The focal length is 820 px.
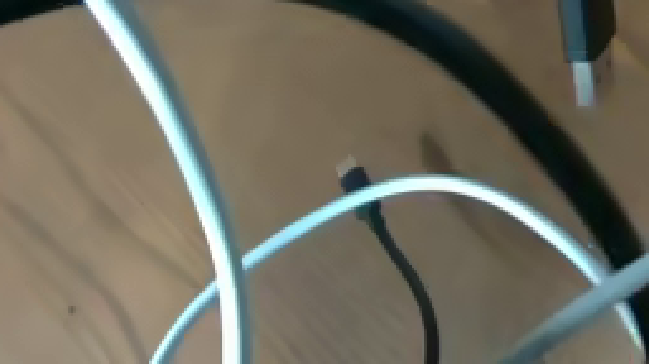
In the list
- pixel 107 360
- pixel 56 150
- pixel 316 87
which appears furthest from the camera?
pixel 56 150

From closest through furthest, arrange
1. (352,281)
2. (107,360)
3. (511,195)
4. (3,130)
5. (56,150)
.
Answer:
1. (511,195)
2. (352,281)
3. (107,360)
4. (56,150)
5. (3,130)

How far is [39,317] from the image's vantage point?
1.845 ft

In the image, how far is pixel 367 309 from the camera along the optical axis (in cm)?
34.3

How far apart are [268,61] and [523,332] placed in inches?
7.84

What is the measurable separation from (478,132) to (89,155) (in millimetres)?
308

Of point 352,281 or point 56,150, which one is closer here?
point 352,281

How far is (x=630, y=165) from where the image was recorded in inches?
10.36

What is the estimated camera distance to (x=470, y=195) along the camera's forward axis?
309 mm

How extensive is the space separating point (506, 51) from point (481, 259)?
0.260 feet

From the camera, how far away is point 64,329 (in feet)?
1.753

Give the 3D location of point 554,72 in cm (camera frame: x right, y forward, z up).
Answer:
(8.4, 29.0, 4.0)

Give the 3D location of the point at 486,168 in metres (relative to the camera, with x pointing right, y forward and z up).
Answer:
(0.062, 0.307, 0.005)

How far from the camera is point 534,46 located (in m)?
0.298

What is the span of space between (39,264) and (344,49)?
0.302m

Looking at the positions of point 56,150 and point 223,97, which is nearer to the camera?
point 223,97

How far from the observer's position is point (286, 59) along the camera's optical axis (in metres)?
0.407

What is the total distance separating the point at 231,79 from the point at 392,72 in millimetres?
117

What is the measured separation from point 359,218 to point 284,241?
49mm

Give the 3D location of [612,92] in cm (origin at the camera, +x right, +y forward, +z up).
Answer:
(9.9, 27.1, 3.1)

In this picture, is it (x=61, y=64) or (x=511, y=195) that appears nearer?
(x=511, y=195)

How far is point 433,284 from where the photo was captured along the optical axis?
0.319 meters

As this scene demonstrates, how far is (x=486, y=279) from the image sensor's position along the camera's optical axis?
301mm
